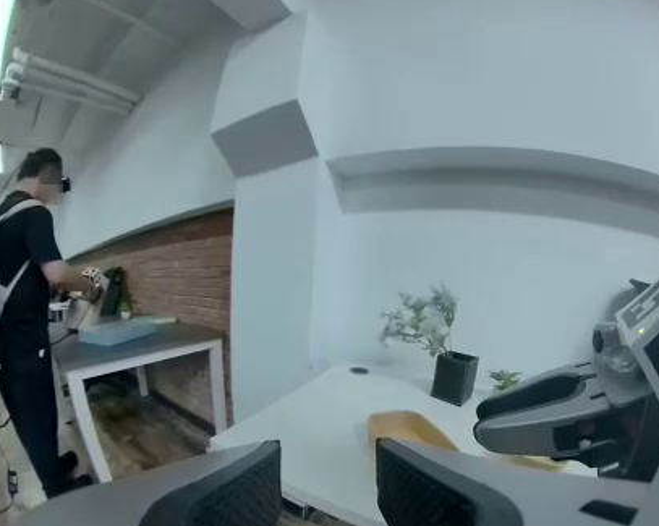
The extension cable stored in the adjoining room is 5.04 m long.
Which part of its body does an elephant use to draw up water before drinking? Its trunk
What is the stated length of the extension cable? 5.04 m
Which one is closer to the lens, point (271, 408) or point (154, 220), in this image? point (271, 408)
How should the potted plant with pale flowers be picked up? Grip the pot, not the stems
Estimate depth: the container at (412, 428). Report lengths in inches. 15.1
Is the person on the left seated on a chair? No, the person is standing.
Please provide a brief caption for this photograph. Robot gripper in a white-walled workspace
What's the distance to point (371, 309) from the camera position? Report lengths in inches. 35.6
